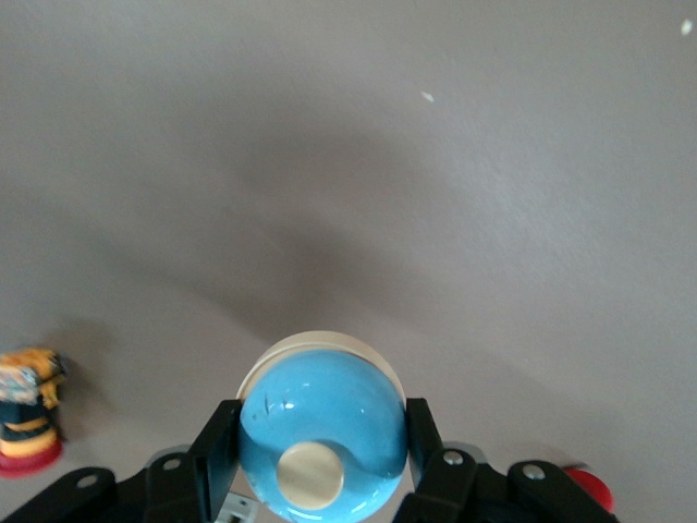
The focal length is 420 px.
### What's the depth to the surface at [642, 169]?
~8.8 inches

### From where the camera stands, is the surface at [93, 240] or the surface at [406, 426] closer?
The surface at [406, 426]

### Of the surface at [349, 75] and the surface at [283, 331], which is a longer way from the camera?
The surface at [283, 331]

